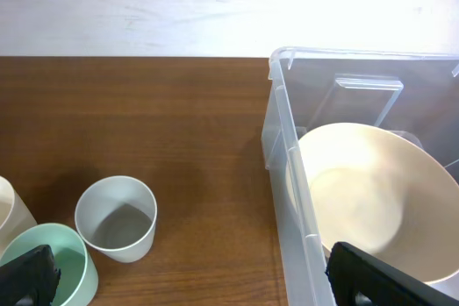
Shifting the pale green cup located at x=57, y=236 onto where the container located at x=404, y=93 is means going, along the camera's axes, 41.7 cm to the right, 16.4 cm up and 10.4 cm forward.
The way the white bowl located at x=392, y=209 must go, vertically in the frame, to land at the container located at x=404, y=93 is up.
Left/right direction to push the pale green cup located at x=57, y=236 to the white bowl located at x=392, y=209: right.
